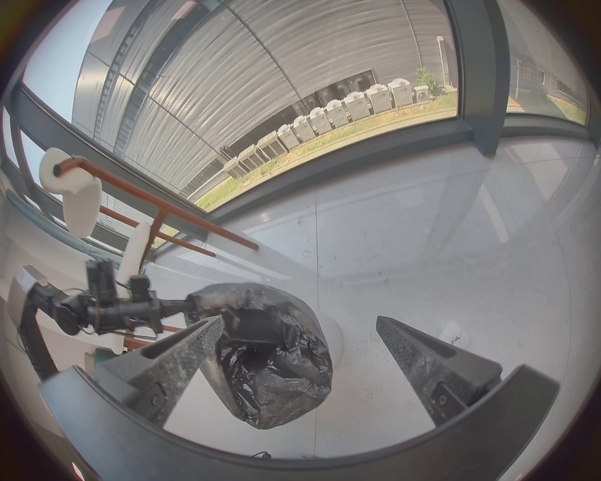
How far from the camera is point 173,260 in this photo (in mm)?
1246

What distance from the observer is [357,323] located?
0.385 m

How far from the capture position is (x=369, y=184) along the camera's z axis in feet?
1.707

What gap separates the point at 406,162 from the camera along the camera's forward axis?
1.554 feet

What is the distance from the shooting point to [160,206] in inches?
14.79

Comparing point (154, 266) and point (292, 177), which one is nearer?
point (292, 177)

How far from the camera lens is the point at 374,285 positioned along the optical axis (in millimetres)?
402

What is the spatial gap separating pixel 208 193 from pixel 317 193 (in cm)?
63.5

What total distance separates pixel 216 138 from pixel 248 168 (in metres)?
0.192

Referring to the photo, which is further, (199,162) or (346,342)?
(199,162)

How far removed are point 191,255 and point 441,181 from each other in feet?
4.607

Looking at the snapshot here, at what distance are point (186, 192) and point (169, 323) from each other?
0.947 metres

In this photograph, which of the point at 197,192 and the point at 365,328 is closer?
the point at 365,328

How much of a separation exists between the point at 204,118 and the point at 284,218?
50.4 cm

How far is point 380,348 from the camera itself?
332 mm

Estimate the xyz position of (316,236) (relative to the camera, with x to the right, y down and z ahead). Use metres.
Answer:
(0.059, -0.018, 0.555)

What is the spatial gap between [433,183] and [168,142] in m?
1.023

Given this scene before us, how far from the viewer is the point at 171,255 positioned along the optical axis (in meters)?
1.338

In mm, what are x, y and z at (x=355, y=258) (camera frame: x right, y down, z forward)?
(161, 49, 456)

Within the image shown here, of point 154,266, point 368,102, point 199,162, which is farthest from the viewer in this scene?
point 154,266

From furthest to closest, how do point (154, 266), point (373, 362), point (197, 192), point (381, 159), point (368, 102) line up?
1. point (154, 266)
2. point (197, 192)
3. point (381, 159)
4. point (368, 102)
5. point (373, 362)

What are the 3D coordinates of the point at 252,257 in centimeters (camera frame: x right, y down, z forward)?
(-20.4, 6.7, 68.4)

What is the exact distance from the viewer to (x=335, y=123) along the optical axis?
19.34 inches
